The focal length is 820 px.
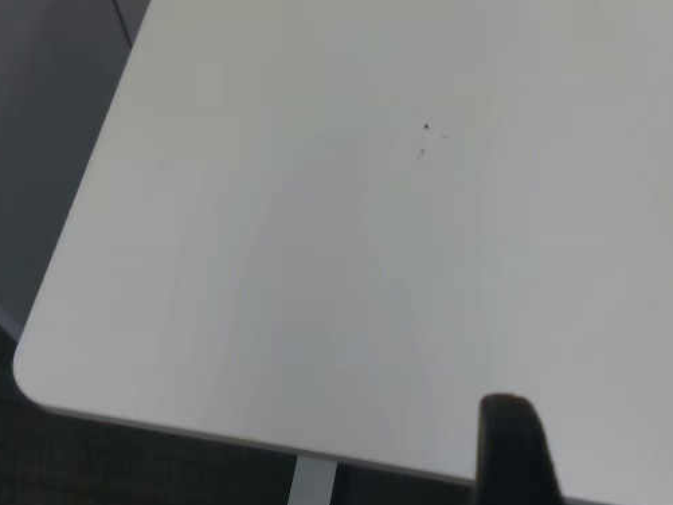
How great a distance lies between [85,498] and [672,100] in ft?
3.782

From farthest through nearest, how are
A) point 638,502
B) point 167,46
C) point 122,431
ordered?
point 122,431 > point 167,46 > point 638,502

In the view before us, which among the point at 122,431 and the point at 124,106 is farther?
the point at 122,431

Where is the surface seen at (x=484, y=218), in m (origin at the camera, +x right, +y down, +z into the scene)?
(0.097, -0.023, 0.538)

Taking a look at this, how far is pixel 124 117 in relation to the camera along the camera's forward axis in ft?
1.922

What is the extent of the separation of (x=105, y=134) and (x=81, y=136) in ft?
1.833

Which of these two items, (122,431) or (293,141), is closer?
(293,141)

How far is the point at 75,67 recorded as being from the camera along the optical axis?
106.5 centimetres

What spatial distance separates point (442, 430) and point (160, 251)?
0.697ft

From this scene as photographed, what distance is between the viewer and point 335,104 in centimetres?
58.5

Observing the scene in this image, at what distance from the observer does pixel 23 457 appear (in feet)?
4.643

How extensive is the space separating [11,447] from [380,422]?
112.9 cm

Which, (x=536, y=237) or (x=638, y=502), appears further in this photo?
(x=536, y=237)

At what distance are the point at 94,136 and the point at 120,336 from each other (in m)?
0.692

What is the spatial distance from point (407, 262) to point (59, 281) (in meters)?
0.219

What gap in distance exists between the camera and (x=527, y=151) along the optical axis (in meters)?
0.560

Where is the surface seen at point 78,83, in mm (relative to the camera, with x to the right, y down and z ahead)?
(-326, -214, 1075)

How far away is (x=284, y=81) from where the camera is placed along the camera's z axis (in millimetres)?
596

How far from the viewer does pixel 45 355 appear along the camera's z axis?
1.662 ft

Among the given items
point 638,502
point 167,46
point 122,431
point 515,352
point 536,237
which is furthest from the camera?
point 122,431

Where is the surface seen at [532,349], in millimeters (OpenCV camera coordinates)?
(119, 59, 494)

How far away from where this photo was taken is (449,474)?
46.3 cm

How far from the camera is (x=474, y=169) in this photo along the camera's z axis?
0.555 meters
